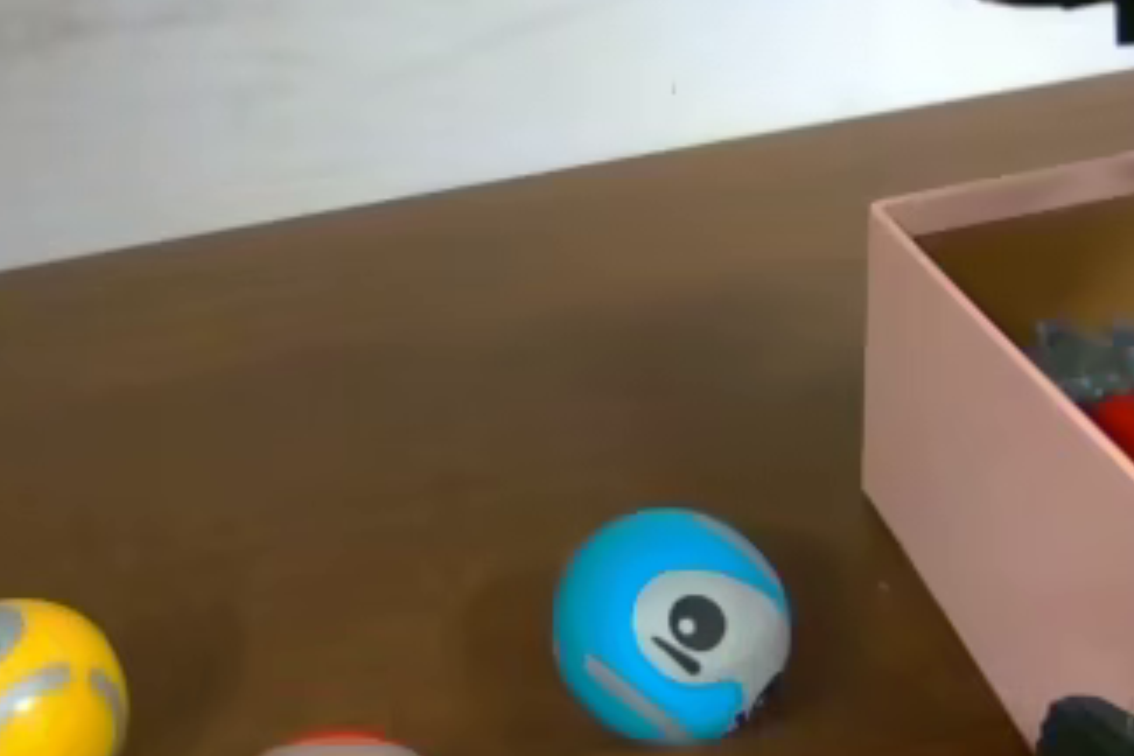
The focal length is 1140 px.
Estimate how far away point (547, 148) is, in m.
0.610
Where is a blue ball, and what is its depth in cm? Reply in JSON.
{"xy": [673, 617], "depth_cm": 26.3}
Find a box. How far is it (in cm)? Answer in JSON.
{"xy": [1100, 603], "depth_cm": 22.9}
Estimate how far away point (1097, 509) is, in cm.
22.4
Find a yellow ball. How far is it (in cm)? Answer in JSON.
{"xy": [12, 680], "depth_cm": 27.6}
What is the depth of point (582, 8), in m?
0.574
